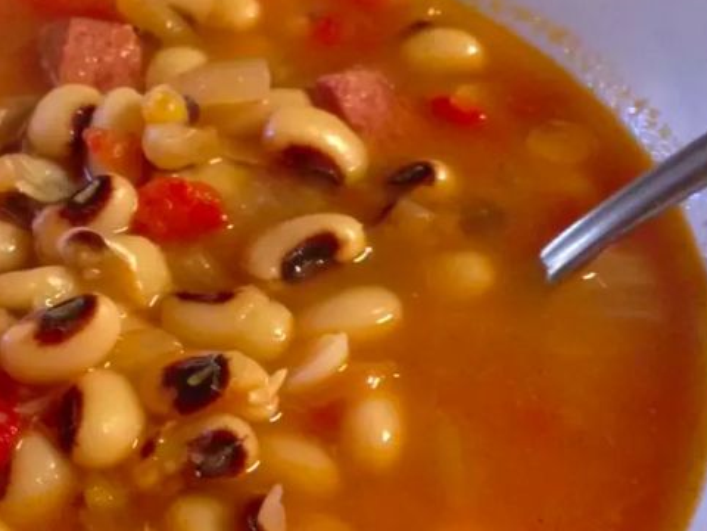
Give the depth of the sliced sausage at <92, 53> relative to the camera.
a. 48cm
b. 23cm
Answer: b
Check which of the point at <628, 410> and the point at <258, 39> is farther from the camera.
a. the point at <628, 410>
b. the point at <258, 39>
Answer: b
How far do you reckon the sliced sausage at <92, 53> is from the point at <460, 115>?
a. 2cm
b. 4cm
c. 7cm
d. 13cm
Answer: b
